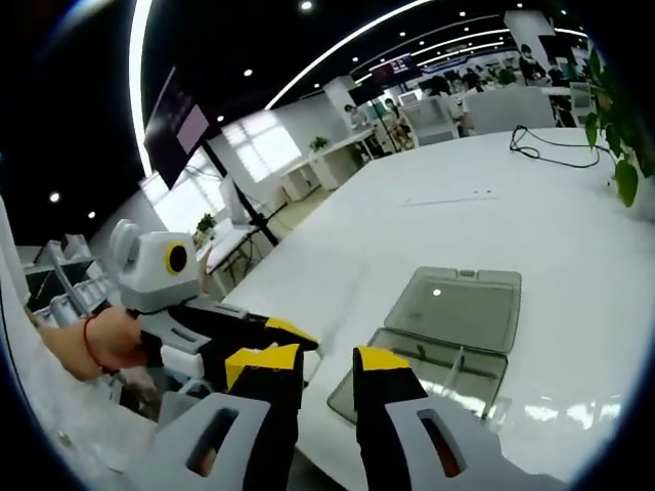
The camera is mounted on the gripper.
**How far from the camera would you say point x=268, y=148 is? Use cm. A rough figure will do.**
Around 484 cm.

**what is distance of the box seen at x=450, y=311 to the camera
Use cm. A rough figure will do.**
Approximately 23 cm.

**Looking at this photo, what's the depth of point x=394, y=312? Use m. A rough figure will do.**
0.26 m or so.

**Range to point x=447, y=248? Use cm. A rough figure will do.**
It's 34 cm away.

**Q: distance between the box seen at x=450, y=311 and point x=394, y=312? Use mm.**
Looks like 74 mm.

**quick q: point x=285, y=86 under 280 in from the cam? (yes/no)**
Yes

